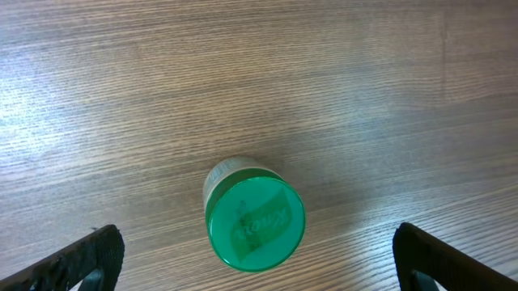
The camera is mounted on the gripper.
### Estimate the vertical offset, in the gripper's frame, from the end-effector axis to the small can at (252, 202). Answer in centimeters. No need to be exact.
down: 4

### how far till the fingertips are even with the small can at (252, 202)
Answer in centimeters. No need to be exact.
7

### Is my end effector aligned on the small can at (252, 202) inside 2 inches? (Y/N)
Y

